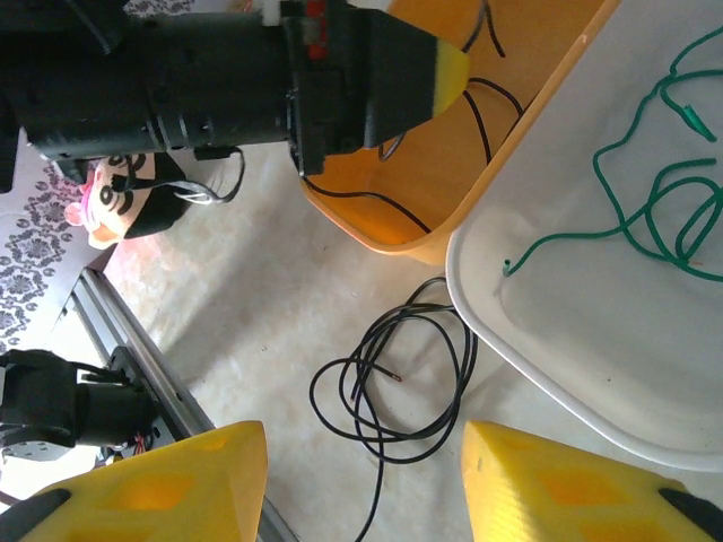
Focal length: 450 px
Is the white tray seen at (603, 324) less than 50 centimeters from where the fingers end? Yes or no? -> yes
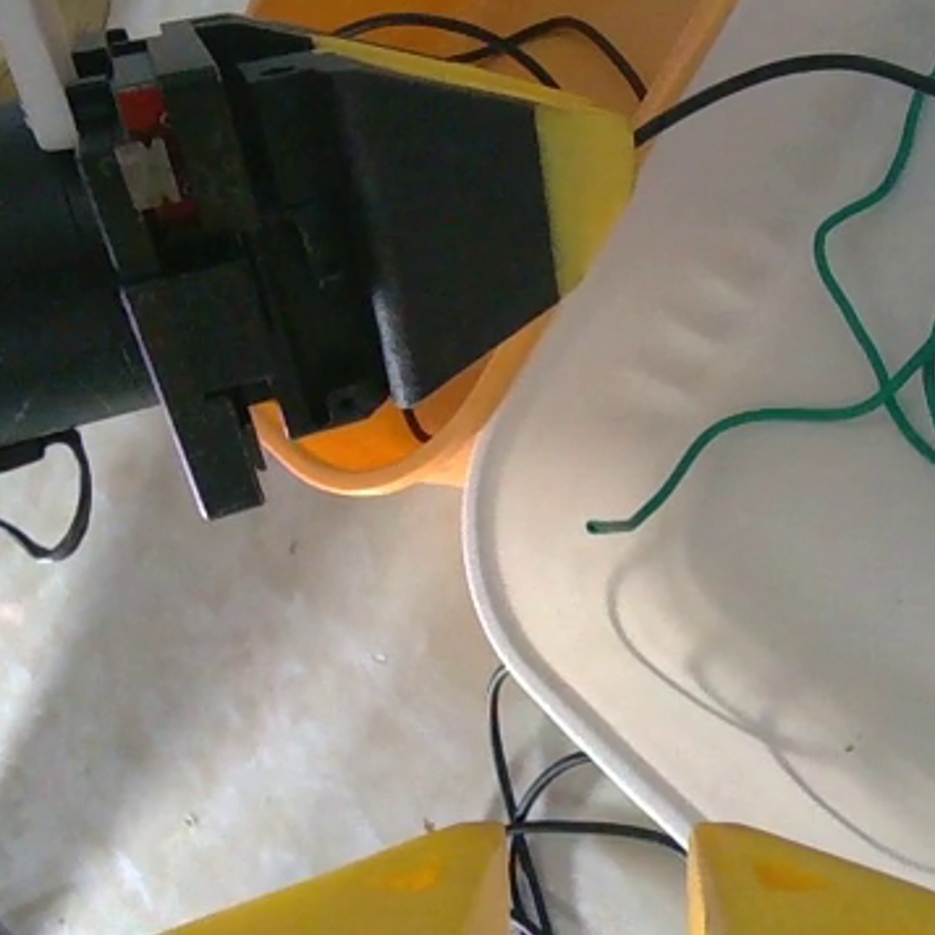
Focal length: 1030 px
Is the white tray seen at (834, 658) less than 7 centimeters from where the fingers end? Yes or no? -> no
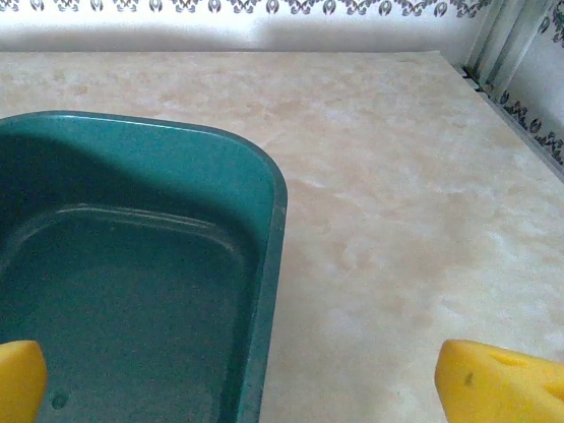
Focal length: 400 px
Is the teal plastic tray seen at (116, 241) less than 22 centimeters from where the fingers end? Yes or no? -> yes
